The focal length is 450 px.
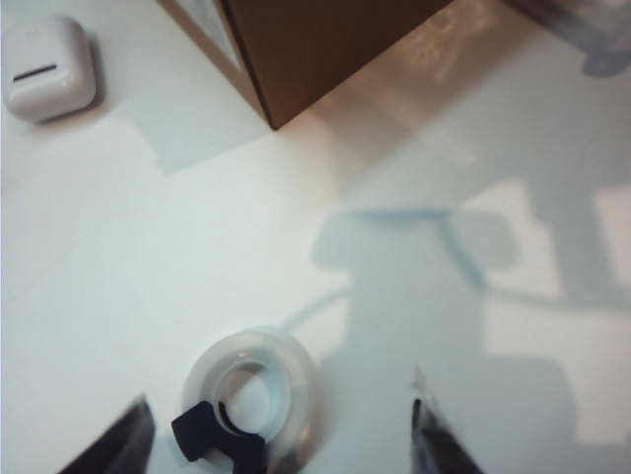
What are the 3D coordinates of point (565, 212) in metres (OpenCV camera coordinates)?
(0.104, -0.011, 0.194)

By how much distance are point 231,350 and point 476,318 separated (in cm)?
10.1

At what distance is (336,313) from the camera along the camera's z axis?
19.0cm

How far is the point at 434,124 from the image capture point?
213mm

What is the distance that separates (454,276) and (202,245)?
0.11 metres

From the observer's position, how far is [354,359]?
0.602 ft

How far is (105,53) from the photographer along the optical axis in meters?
0.24

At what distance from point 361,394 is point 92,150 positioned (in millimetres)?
175

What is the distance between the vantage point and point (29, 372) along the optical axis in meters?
0.19

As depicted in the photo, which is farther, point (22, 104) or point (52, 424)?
point (22, 104)

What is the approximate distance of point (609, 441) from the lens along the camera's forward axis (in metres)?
0.17

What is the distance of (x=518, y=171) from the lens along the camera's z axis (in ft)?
0.66

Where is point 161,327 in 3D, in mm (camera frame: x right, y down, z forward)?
(-71, 39, 195)

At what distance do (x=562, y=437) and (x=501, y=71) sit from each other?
0.16 meters

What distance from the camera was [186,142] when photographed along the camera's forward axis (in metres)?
0.22

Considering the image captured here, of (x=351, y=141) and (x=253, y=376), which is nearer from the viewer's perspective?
(x=253, y=376)
